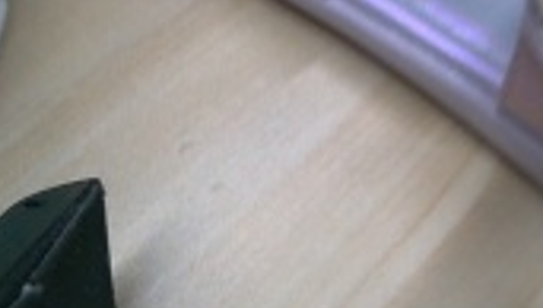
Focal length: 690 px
Input: Depth of pixel (122,131) from the viewer (cm)? Just the number.
Output: 12.5
Input: which one closer to camera, pixel (65,211) or pixel (414,109)?
Output: pixel (65,211)
Input: dist pixel (481,58) to pixel (252,242) (cm)? Just the number.
Output: 5.1
Input: Find the depth of pixel (93,236). Give it in cm. Just the number.
Output: 8.7
